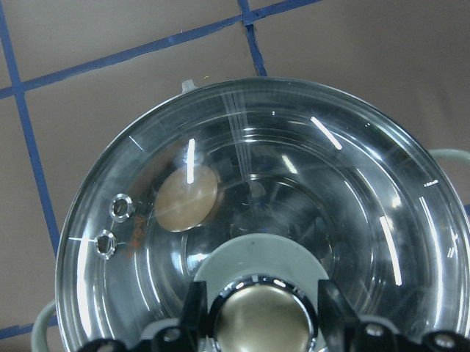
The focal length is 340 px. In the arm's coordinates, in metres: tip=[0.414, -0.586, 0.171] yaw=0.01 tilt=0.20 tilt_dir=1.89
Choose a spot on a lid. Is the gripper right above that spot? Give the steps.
Lid: pixel (170, 181)
Where the gripper would land: (261, 298)
Offset right in the image ~ -0.068 m
Offset up in the image ~ 0.064 m
Image right, in the arm's axes = (cos(yaw), sin(yaw)) = (cos(0.01), sin(0.01)) = (1.000, 0.010)
Image up, in the arm's axes = (-sin(yaw), cos(yaw)) = (-0.010, 1.000)
Move = offset right * image right + offset up * image up = -0.068 * (1.000, 0.010) + 0.064 * (-0.010, 1.000) = (-0.069, 0.063) m
New position = tip + move = (0.414, -0.586) + (-0.069, 0.063) = (0.345, -0.523) m
Distance to move = sqrt((-0.069)**2 + 0.063**2) = 0.093 m
Lined up (within 0.02 m)? 0.093 >= 0.02, so no
